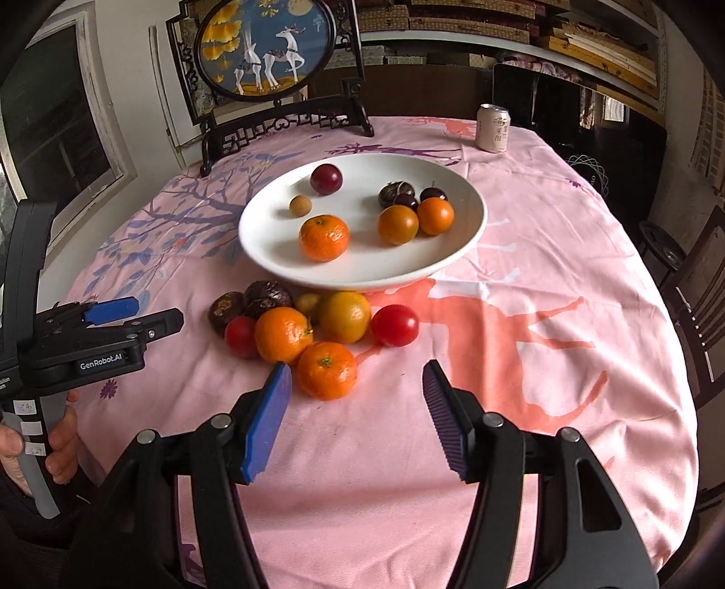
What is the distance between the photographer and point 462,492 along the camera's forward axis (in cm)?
11.9

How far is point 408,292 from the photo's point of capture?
228mm

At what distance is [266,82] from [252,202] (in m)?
0.397

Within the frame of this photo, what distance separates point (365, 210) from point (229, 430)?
0.277 metres

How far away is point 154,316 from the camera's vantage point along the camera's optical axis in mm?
156

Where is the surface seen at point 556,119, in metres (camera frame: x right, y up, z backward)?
(1.771, 1.578, -1.637)

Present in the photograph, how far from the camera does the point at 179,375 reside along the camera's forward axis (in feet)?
0.624

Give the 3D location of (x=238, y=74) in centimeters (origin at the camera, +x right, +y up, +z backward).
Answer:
(-25.8, 47.4, -41.4)

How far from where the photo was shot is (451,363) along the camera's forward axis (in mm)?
181

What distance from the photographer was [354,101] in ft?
1.682

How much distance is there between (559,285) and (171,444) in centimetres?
29.0

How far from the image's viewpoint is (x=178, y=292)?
0.257 meters

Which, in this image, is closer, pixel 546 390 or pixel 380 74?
pixel 546 390

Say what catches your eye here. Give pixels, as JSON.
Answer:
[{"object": "plate", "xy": [362, 276]}]

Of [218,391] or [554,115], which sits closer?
[218,391]

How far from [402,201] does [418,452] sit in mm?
220

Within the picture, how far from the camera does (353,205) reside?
1.030 feet

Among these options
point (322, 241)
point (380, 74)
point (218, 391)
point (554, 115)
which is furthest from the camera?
point (554, 115)
